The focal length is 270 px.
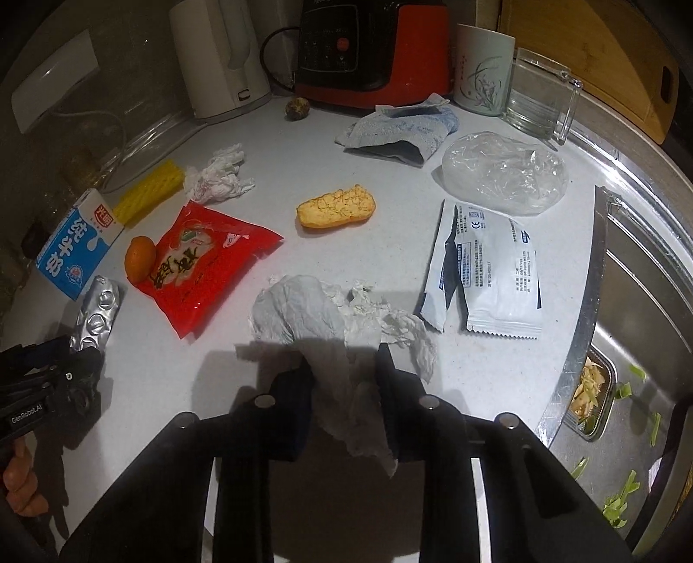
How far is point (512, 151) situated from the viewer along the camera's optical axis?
0.175 meters

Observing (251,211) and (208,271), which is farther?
(251,211)

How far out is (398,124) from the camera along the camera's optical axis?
0.721 feet

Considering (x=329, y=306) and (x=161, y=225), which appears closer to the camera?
(x=329, y=306)

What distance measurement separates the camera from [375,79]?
0.243 meters

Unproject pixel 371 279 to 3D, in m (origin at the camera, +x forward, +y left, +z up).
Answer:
(0.158, -0.016, 0.003)

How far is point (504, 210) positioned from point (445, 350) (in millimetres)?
127

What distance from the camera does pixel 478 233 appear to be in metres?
0.150

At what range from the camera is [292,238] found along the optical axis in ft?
0.595

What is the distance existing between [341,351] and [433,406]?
0.044m

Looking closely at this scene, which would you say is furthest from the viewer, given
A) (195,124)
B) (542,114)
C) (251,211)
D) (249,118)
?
(195,124)

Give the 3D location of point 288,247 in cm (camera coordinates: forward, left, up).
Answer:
(17.7, 3.8, 2.5)

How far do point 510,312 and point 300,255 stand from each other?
0.132 meters

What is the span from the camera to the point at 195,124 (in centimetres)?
38.0

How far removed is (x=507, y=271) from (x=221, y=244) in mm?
179

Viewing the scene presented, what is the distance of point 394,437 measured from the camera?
7.1cm

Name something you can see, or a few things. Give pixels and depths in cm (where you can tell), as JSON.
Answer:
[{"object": "steel sink", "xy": [641, 303]}, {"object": "crumpled white paper towel", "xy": [328, 321], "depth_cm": 10.9}]

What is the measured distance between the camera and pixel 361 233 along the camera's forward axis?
0.584 feet
